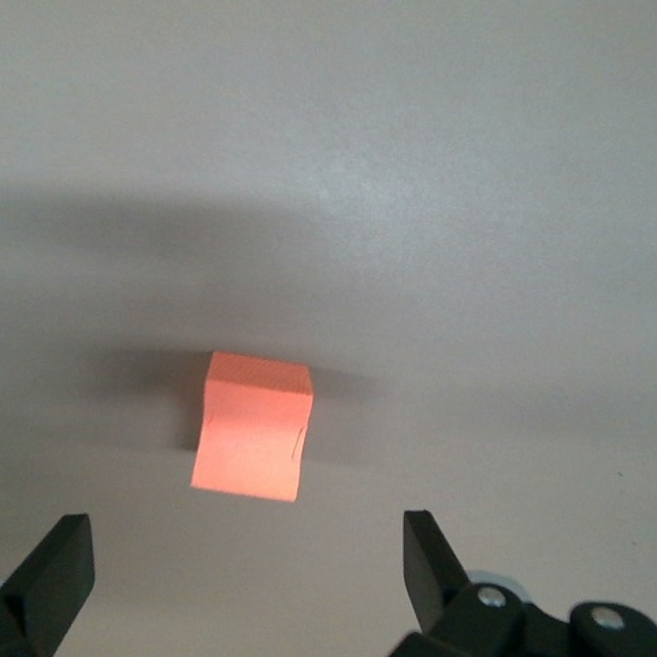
Q: Guess the length of the orange block at (252, 427). I need it in cm. Digits only.
A: 8.0
Q: Jaw opening for the orange block at (252, 427)? I need it in cm. Digits only.
A: 5.6
Q: What's the distance to the orange block at (252, 427) from the camera position? I need it in cm. Digits only.
A: 28.6
